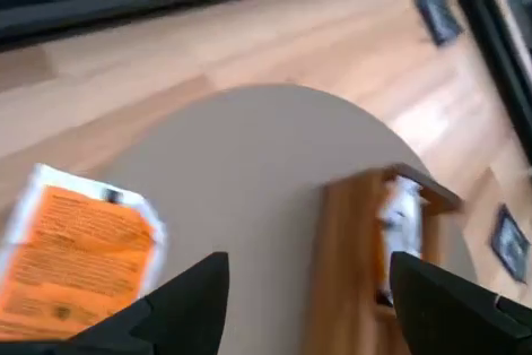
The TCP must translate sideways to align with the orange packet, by 9.6 cm left.
